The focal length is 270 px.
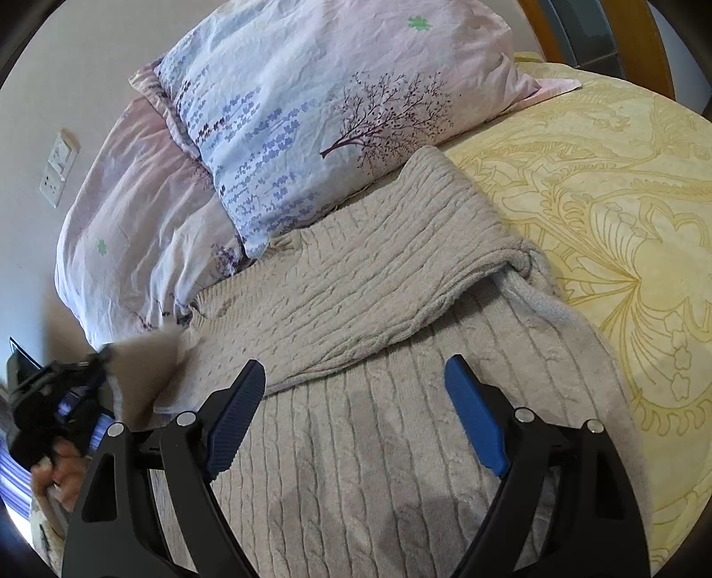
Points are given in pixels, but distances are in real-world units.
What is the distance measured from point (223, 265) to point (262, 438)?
0.253m

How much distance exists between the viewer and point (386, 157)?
0.811 ft

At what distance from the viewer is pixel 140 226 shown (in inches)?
11.60

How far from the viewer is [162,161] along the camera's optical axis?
276mm

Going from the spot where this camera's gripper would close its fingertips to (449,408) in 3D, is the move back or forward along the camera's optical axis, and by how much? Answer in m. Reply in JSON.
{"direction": "back", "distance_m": 0.026}

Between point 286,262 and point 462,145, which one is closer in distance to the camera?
point 462,145

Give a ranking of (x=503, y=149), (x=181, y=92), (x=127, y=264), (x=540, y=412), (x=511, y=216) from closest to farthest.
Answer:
(x=540, y=412) → (x=511, y=216) → (x=503, y=149) → (x=181, y=92) → (x=127, y=264)

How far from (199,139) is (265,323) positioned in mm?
249

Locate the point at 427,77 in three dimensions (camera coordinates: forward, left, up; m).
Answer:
(0.193, -0.067, 0.198)

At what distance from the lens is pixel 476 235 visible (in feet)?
0.413

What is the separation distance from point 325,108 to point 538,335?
9.80 inches

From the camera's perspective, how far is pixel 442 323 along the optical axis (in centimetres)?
13.2

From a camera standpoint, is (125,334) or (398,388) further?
(125,334)

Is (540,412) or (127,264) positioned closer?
(540,412)

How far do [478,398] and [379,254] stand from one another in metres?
0.130

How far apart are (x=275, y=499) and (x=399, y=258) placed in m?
0.167

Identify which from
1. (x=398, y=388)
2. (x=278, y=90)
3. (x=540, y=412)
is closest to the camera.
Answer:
(x=540, y=412)

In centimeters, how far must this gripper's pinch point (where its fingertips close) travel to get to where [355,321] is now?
4.3

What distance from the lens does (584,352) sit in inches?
3.03

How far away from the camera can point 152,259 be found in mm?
323

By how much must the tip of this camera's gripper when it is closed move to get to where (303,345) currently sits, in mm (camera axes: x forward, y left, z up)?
(58, 37, -3)

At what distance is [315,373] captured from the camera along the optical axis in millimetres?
164

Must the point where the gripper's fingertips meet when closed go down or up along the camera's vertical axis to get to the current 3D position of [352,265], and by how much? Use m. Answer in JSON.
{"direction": "up", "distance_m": 0.054}

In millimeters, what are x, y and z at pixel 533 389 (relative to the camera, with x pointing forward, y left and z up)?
(85, -69, -39)

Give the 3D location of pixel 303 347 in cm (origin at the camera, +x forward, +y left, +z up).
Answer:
(18.5, 3.6, -4.0)

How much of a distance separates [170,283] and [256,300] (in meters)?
0.174

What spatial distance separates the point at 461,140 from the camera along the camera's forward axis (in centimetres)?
23.6
